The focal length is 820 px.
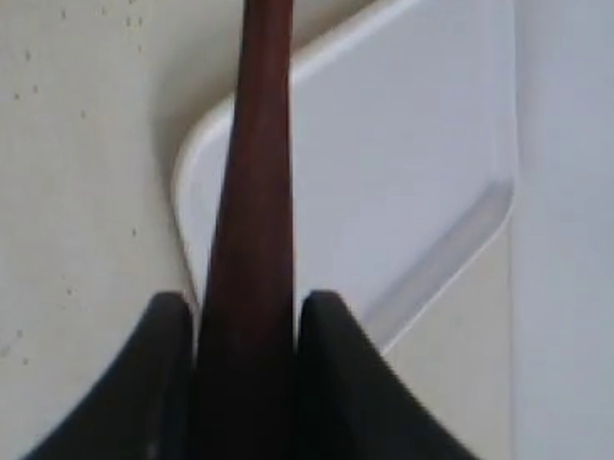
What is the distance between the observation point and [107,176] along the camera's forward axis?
11.84 inches

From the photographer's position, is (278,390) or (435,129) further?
(435,129)

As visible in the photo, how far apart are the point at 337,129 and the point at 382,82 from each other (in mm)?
40

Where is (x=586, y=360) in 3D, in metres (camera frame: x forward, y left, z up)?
(0.602, -0.191, -0.088)

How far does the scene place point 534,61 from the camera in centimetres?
51.2

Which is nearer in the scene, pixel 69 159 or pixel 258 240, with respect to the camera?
pixel 258 240

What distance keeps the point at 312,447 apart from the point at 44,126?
0.20 m

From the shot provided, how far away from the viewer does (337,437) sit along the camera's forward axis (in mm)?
85

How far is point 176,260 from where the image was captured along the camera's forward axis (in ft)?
1.12

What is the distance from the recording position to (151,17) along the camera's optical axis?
0.29 m

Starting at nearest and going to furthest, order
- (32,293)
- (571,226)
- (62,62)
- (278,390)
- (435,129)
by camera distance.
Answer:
(278,390) → (62,62) → (32,293) → (435,129) → (571,226)

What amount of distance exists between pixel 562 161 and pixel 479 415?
0.21m

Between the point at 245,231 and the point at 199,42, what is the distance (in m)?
0.22

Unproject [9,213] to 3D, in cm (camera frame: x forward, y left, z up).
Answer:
(27.3, 10.0, 0.5)

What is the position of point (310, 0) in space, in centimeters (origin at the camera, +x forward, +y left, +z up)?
(35.9, -0.2, 10.2)

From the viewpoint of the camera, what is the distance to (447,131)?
0.48 meters

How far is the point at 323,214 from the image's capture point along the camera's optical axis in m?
0.41

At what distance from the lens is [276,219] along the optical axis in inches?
4.22

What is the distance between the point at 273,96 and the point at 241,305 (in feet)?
0.09

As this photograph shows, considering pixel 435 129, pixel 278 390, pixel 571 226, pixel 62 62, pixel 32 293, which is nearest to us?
pixel 278 390

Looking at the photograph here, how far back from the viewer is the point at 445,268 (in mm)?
514

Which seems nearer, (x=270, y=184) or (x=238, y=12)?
(x=270, y=184)

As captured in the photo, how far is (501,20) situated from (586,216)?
14.2 cm
